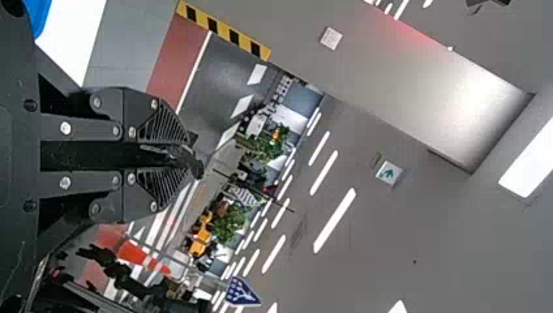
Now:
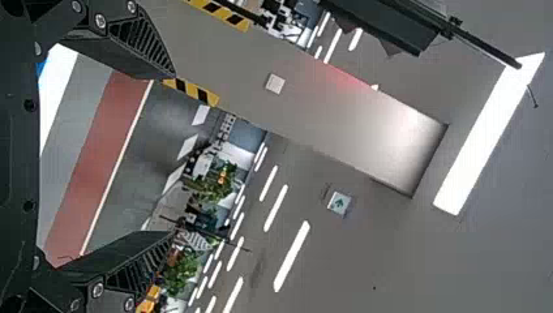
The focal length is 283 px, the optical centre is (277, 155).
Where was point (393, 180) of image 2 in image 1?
[453, 153]
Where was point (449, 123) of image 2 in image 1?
[535, 92]
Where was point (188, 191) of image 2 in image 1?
[241, 149]
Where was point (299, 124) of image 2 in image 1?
[353, 84]
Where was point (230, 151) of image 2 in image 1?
[283, 114]
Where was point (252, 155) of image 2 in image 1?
[305, 120]
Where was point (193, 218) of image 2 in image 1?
[244, 175]
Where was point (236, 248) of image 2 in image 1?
[282, 208]
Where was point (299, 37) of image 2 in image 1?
out of view
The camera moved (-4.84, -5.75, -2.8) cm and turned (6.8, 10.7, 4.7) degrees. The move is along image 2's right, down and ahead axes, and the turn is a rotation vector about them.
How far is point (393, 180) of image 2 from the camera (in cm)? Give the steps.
Same point in image 1: (453, 153)
Lens distortion: small
Without the rotation = (453, 153) rotated by (-6.8, -10.7, -4.7) degrees = (388, 174)
Parallax in y = 174 - 180 = -6 px, too small to triangulate
Depth ≈ 242.2 cm
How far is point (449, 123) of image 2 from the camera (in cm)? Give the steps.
Same point in image 1: (535, 92)
Lens distortion: small
Without the rotation = (535, 92) rotated by (-6.8, -10.7, -4.7) degrees = (444, 117)
Parallax in y = 117 - 123 = -6 px, too small to triangulate
Depth ≈ 241.6 cm
